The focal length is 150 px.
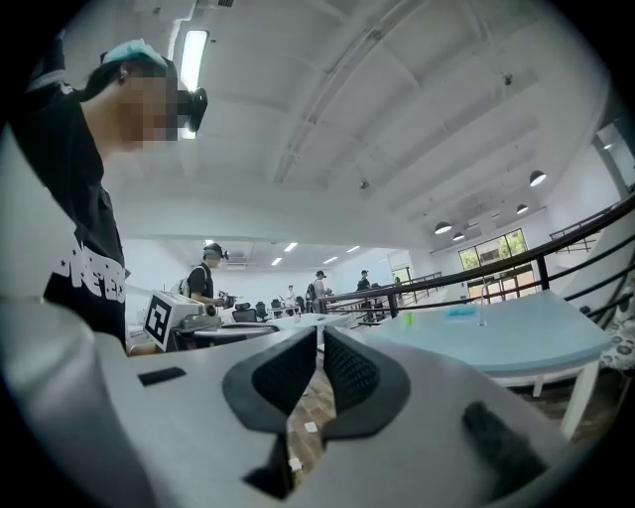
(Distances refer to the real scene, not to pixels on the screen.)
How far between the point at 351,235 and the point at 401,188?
2.353 meters

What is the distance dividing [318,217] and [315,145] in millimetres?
1575

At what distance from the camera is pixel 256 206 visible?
278.7cm

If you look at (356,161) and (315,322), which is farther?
(356,161)

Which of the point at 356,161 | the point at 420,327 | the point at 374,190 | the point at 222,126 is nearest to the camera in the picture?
the point at 420,327

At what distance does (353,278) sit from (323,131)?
4841 millimetres

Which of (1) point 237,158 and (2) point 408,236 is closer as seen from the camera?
(1) point 237,158

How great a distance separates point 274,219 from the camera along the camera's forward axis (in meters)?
2.925

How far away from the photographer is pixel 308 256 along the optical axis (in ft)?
19.122

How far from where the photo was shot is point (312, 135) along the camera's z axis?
228.6 cm

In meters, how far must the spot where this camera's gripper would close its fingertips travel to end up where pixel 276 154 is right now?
2.985

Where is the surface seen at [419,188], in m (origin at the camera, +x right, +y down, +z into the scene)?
(3.206, -2.165, 4.198)

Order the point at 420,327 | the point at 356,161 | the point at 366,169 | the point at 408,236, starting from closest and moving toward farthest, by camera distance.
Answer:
the point at 420,327 < the point at 356,161 < the point at 366,169 < the point at 408,236

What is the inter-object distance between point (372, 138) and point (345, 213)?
6.554 ft

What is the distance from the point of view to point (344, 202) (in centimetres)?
408.2

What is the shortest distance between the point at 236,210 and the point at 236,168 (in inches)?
35.14

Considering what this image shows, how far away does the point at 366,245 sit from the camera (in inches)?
164.39

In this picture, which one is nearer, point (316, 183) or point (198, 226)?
point (198, 226)

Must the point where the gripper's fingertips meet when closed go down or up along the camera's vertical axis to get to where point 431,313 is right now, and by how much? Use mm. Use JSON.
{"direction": "down", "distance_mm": 433}

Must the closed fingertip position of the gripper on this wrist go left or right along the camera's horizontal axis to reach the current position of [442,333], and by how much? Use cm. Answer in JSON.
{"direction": "right", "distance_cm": 65.1}

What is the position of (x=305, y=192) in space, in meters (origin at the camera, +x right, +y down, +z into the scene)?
(-0.386, -1.468, 3.457)

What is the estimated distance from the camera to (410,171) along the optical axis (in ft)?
11.374

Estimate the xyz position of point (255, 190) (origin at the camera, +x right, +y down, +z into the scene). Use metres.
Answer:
(-1.359, -1.306, 2.840)

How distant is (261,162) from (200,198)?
1351 mm

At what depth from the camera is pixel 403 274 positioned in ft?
17.861

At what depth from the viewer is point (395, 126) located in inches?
88.27

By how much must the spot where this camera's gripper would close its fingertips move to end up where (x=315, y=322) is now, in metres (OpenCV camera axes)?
(-0.071, 0.812, 1.684)
